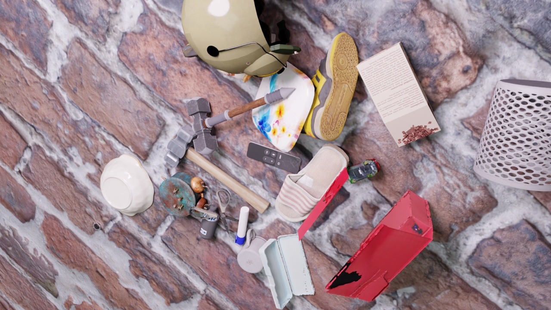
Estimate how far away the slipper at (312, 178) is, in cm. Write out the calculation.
Opposite edges: (336, 145), (280, 216)
True span across the view ≈ 22.8 cm
Apparent span = sqrt((336 - 280)^2 + (216 - 145)^2) = 90 px
Focal length ≈ 390 px
Depth = focal length * true span / apparent span = 390 * 22.8 / 90 = 98.8 cm
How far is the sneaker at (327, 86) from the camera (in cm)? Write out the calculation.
Opposite edges: (348, 33), (317, 138)
True span across the view ≈ 24.7 cm
Apparent span = sqrt((348 - 317)^2 + (138 - 33)^2) = 109 px
Depth = focal length * true span / apparent span = 390 * 24.7 / 109 = 88.4 cm
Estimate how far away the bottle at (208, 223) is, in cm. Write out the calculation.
Opposite edges: (214, 204), (205, 239)
True span across the view ≈ 10.5 cm
Apparent span = sqrt((214 - 205)^2 + (239 - 204)^2) = 36 px
Depth = focal length * true span / apparent span = 390 * 10.5 / 36 = 113.8 cm
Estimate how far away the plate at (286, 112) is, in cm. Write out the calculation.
Opposite edges: (296, 67), (267, 138)
True span across the view ≈ 17.9 cm
Apparent span = sqrt((296 - 267)^2 + (138 - 67)^2) = 77 px
Depth = focal length * true span / apparent span = 390 * 17.9 / 77 = 90.7 cm
